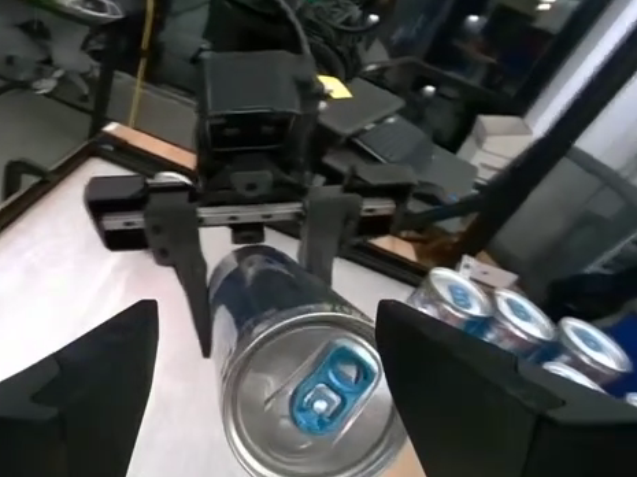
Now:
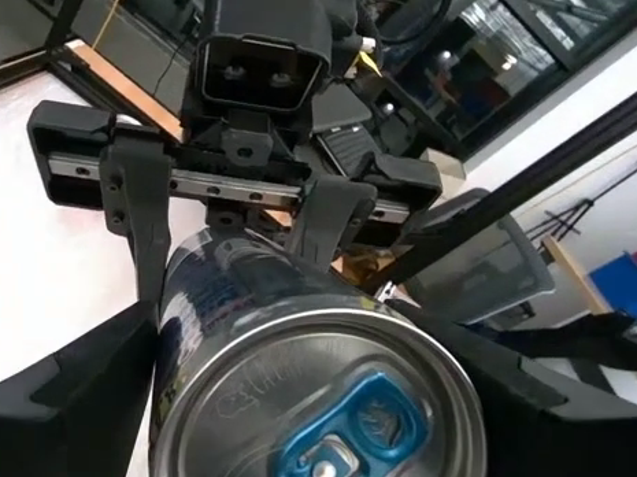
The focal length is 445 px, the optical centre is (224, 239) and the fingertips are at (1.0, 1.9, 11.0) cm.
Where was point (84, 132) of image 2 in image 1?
[125, 196]
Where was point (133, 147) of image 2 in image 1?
[165, 200]
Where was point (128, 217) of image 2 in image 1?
[171, 252]
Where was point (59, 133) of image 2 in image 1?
[107, 200]
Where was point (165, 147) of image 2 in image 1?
[189, 194]
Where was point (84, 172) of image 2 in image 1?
[130, 224]
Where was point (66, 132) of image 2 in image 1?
[112, 199]
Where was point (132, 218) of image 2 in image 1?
[174, 253]
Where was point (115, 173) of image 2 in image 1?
[156, 223]
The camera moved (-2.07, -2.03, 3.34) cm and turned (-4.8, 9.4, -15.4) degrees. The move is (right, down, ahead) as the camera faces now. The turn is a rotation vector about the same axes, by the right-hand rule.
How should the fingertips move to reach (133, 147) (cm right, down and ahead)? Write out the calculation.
In image 1: (165, 200)
Lens distortion: small
With the camera's turn undone = (165, 200) rotated by (4.8, -9.4, 15.4) degrees = (106, 135)
Parallax in x = 106 − 133 = -27 px
Pixels from centre = 106 − 224 = -118 px
Depth = (focal length × move right − pixels from centre × move ahead) / parallax = (445 × (-2.07) − (-118) × 3.34) / (-27) = (-921.15 − (-394.12)) / (-27) = -527.03 / (-27) = 19.5 cm
Right of the camera = (x − centre x) × depth / focal length = (133 − 224) × 19.5 / 445 = -4.0 cm
Down from the camera = (y − centre y) × depth / focal length = (147 − 239) × 19.5 / 445 = -4.0 cm
From the fingertips = (right, down, depth) − fingertips = (-4.0, -4.0, 19.5) − (1.0, 1.9, 11.0) = (-5.0, -5.9, 8.5) cm
Is that point where the fingertips would close? no
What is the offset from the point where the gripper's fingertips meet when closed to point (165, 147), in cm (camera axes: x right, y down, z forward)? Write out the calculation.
In image 1: (189, 194)
Lens distortion: small
With the camera's turn undone = (189, 194) rotated by (4.8, -9.4, 15.4) degrees = (133, 137)
Parallax in x = 133 − 165 = -32 px
Pixels from centre = 133 − 224 = -91 px
Depth = (focal length × move right − pixels from centre × move ahead) / parallax = (445 × (-2.07) − (-91) × 3.34) / (-32) = (-921.15 − (-303.94)) / (-32) = -617.21 / (-32) = 19.3 cm
Right of the camera = (x − centre x) × depth / focal length = (165 − 224) × 19.3 / 445 = -2.6 cm
Down from the camera = (y − centre y) × depth / focal length = (147 − 239) × 19.3 / 445 = -4.0 cm
From the fingertips = (right, down, depth) − fingertips = (-2.6, -4.0, 19.3) − (1.0, 1.9, 11.0) = (-3.6, -5.9, 8.3) cm
Is that point where the fingertips would close? no
